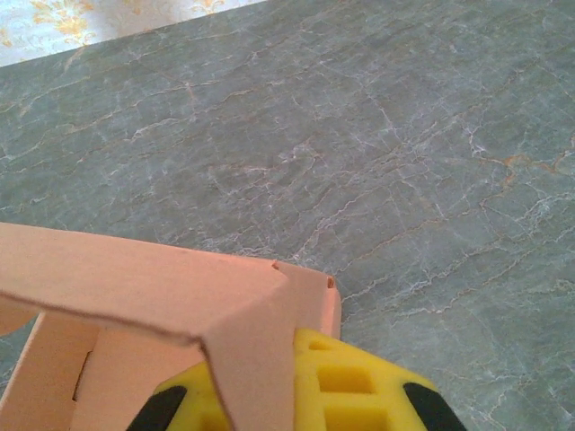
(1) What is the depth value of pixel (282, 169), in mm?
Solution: about 255 millimetres
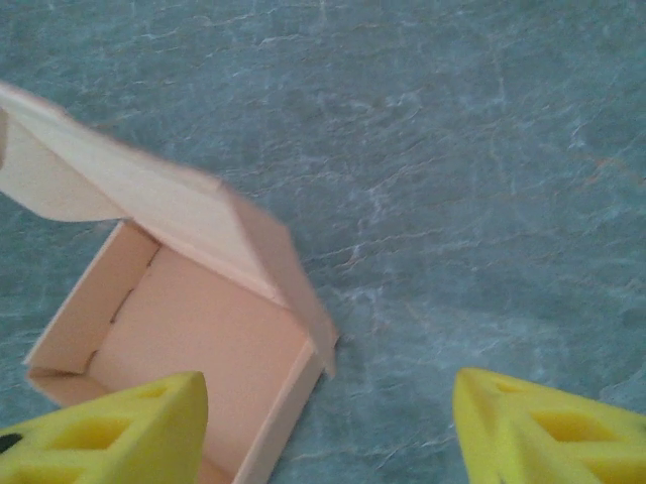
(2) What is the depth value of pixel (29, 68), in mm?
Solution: about 388 millimetres
